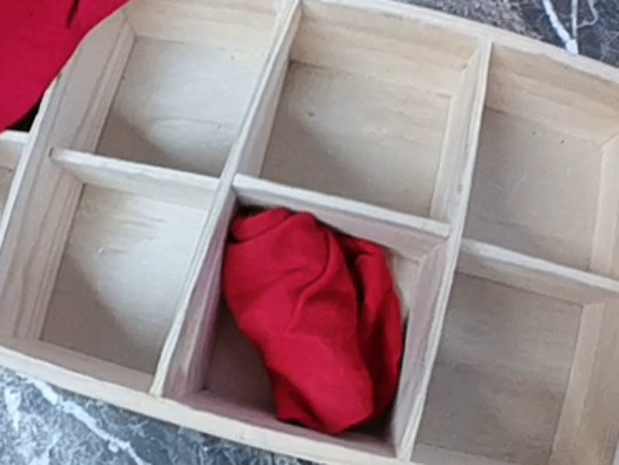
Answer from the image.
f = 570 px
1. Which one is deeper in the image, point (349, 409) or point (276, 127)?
point (276, 127)
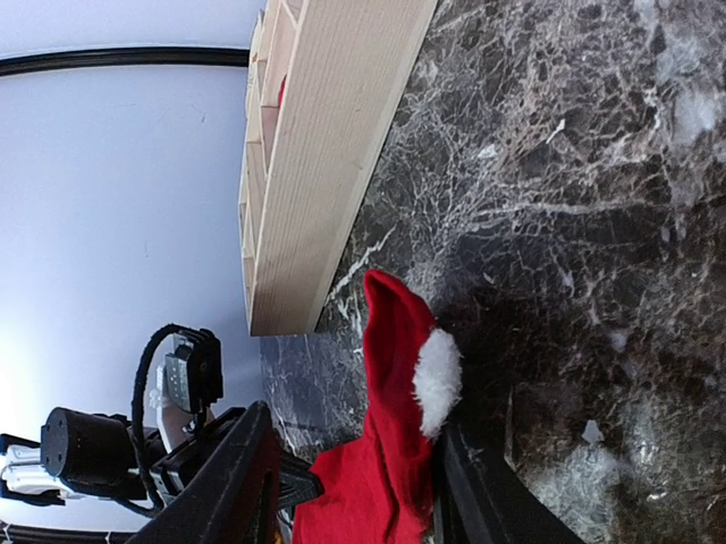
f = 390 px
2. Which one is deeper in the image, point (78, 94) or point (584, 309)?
point (78, 94)
